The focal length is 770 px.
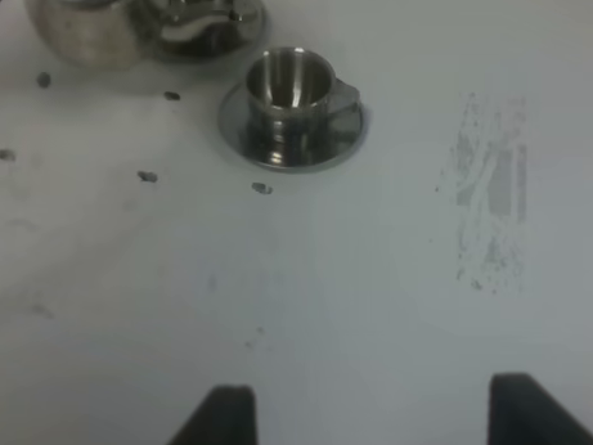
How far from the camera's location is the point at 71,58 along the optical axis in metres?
0.478

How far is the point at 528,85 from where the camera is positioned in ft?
1.790

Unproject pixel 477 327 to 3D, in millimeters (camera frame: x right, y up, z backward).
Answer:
(98, -57, -417)

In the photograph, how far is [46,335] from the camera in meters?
0.412

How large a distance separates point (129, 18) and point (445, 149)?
21.2 cm

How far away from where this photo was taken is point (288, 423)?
0.380m

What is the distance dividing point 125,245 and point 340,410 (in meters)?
0.158

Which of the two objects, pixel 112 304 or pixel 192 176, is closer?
pixel 112 304

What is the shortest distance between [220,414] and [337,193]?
1.238 ft

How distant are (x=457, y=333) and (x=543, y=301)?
5.5 centimetres

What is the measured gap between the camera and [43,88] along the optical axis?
534 mm

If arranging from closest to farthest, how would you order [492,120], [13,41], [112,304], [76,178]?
[112,304]
[76,178]
[492,120]
[13,41]

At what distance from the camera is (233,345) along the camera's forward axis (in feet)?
1.340

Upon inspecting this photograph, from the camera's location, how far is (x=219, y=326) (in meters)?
0.416

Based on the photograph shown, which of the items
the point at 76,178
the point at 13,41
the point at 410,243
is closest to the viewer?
the point at 410,243

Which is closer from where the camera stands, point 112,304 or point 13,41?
point 112,304

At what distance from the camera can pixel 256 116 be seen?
1.579 feet

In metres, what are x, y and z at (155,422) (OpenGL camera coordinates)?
(-0.068, -0.097, -0.381)

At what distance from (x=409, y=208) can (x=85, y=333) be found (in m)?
0.200

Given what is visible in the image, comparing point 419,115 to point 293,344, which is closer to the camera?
point 293,344

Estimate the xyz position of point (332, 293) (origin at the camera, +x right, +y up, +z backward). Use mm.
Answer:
(20, -40, -430)

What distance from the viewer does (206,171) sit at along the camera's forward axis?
0.487 metres

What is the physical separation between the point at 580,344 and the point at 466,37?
26.5cm
